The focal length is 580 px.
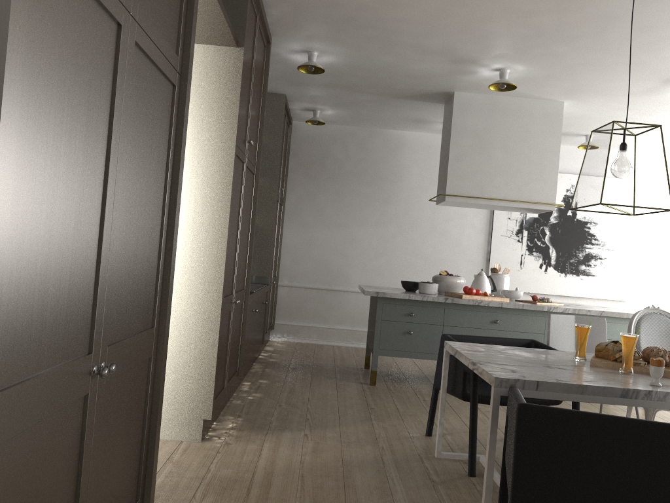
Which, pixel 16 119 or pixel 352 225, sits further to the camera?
pixel 352 225

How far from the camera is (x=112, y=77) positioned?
4.32 feet

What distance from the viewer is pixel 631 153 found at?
633 cm

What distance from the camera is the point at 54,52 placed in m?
1.04

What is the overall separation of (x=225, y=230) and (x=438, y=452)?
1.53 metres

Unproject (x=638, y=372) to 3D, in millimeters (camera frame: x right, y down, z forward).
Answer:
(1268, 507, 2425)

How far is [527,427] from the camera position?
1.63 m

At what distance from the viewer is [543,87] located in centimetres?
442

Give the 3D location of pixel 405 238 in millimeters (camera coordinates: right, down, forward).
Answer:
(763, -145, 6292)

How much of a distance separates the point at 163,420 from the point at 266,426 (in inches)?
23.3

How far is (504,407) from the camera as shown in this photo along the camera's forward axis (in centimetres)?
410

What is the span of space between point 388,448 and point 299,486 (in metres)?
0.72

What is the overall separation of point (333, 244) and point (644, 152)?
3547 mm

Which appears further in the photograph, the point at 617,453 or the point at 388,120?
the point at 388,120

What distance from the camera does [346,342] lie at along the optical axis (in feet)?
20.5

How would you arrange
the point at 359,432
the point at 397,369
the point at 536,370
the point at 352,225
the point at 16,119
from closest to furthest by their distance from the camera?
the point at 16,119
the point at 536,370
the point at 359,432
the point at 397,369
the point at 352,225

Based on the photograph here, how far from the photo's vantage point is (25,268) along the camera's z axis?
101 cm

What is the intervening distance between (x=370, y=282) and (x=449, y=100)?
221cm

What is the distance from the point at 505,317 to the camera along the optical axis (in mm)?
4437

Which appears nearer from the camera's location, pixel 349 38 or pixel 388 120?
pixel 349 38

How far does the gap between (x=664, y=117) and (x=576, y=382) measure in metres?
3.80

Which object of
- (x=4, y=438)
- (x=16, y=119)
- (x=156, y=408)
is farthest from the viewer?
(x=156, y=408)

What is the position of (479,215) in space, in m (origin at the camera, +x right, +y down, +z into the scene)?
(1.58, -0.39, 6.31)
